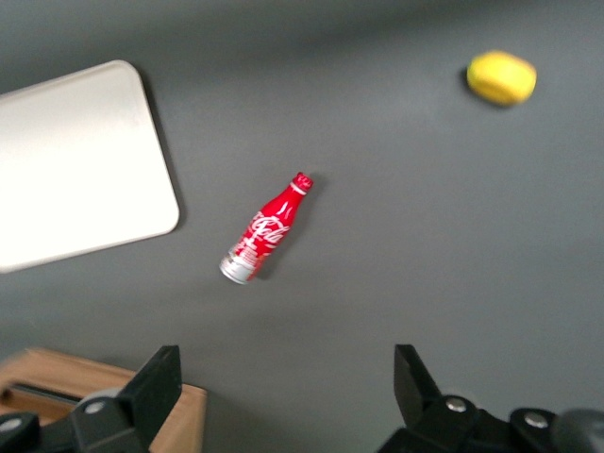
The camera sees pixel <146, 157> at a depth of 56.9 cm.
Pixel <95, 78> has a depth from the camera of 55.7 cm.
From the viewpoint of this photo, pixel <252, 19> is 51.6 cm away.
